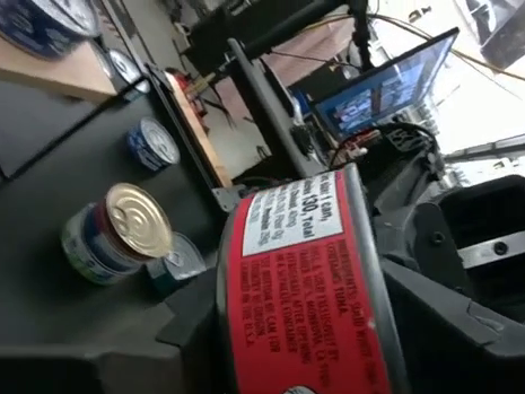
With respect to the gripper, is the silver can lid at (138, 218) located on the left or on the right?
left
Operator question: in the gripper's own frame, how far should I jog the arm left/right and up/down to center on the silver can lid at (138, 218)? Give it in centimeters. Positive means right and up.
(-15.1, -8.6)
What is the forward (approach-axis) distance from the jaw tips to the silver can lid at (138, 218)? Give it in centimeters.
25.6
